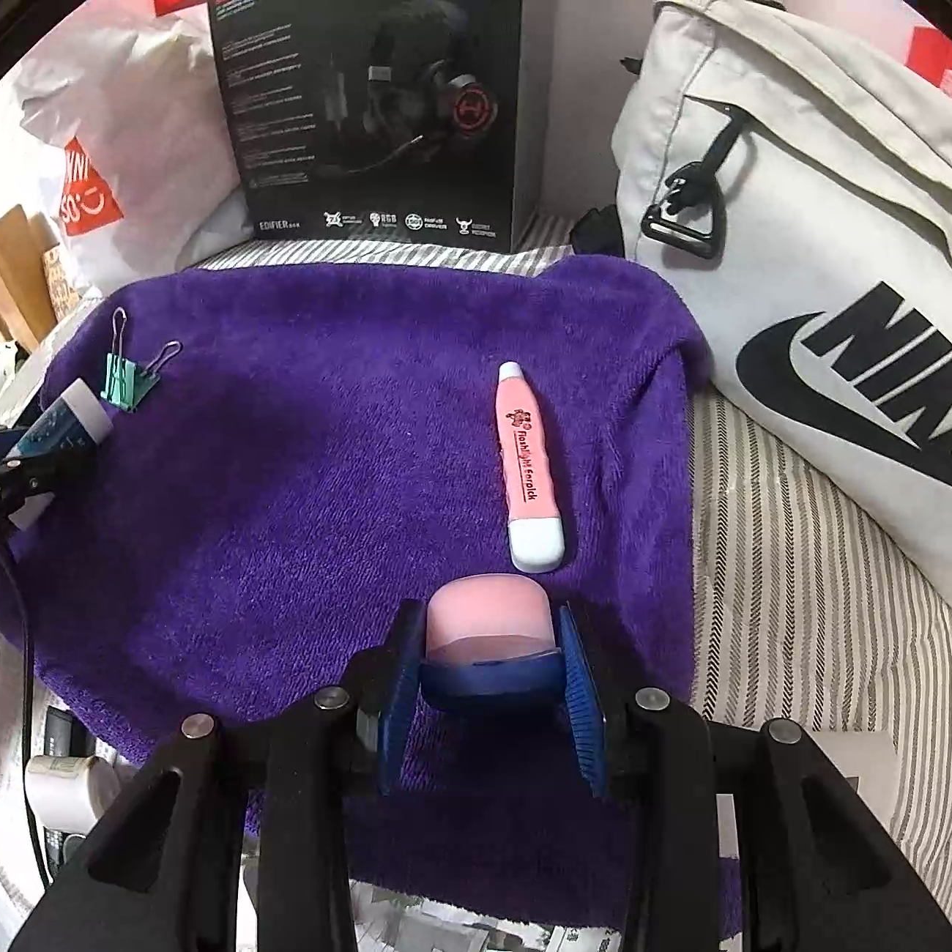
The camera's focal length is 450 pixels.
### What's the actual width across the pink pen?
0.016 metres.

### Say which is more distant from the camera: the binder clip or the pink pen.
The binder clip.

### What is the depth value of the towel?
0.158 metres.

